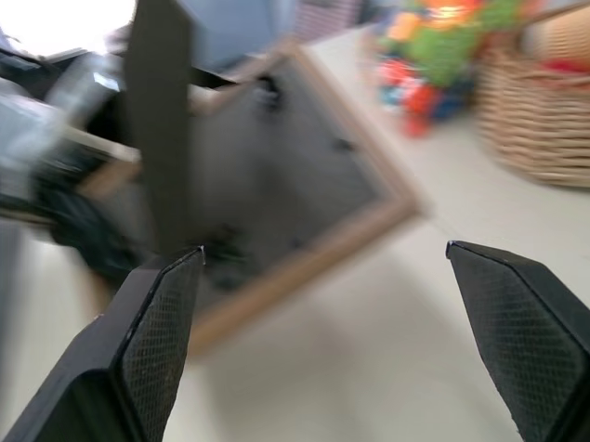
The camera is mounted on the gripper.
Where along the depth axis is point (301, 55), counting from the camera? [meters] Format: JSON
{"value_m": 0.242}
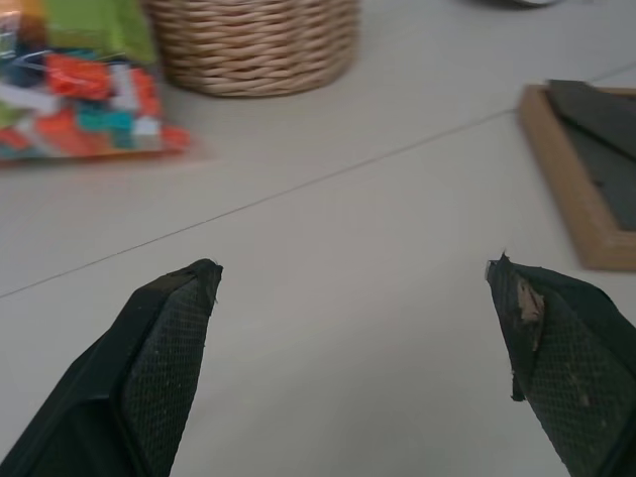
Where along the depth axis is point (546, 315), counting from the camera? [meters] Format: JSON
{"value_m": 0.075}
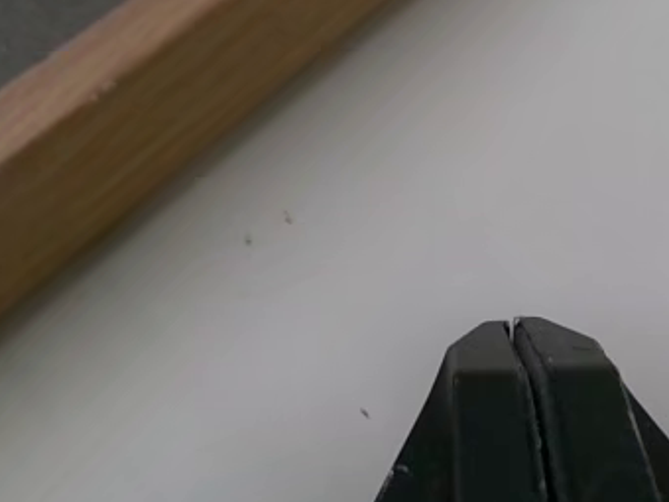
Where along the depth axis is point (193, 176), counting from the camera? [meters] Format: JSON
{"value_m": 0.124}
